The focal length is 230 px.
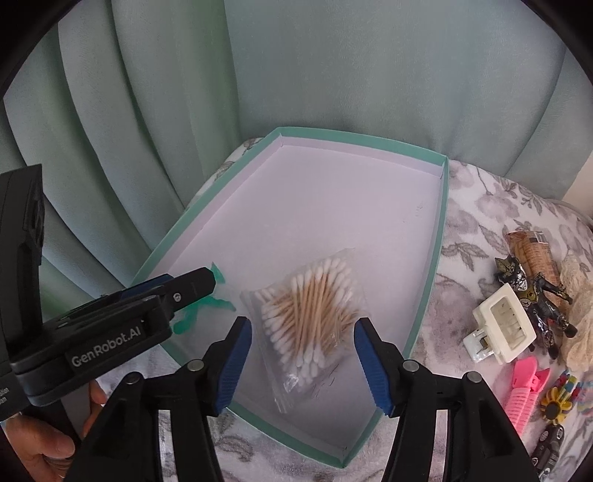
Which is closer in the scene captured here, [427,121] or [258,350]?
[258,350]

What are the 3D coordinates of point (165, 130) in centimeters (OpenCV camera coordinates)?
(-14.8, -14.3, 18.8)

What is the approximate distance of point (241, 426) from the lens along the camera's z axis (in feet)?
0.414

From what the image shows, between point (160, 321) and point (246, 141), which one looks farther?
point (246, 141)

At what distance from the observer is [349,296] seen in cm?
13.4

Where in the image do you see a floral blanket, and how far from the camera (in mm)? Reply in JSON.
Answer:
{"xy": [482, 208], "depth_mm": 187}

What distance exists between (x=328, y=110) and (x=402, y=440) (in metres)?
0.309

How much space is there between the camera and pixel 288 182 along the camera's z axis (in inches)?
9.86

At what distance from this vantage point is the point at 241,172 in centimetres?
26.0

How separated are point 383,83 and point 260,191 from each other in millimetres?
193

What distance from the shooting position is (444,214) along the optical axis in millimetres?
155

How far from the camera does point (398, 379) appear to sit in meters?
0.070

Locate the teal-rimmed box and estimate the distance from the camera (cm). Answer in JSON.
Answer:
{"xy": [443, 193], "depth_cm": 17.8}

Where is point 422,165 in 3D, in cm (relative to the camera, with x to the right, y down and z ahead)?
(14.1, -11.1, 22.0)

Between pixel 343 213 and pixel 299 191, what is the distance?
58mm

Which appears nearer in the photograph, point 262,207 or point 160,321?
point 160,321

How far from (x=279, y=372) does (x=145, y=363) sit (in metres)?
0.137

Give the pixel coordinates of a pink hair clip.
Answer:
(524,388)

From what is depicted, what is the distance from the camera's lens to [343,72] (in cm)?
18.6

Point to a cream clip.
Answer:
(502, 326)

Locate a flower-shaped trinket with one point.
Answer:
(556, 402)

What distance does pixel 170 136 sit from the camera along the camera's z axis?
19.7 cm
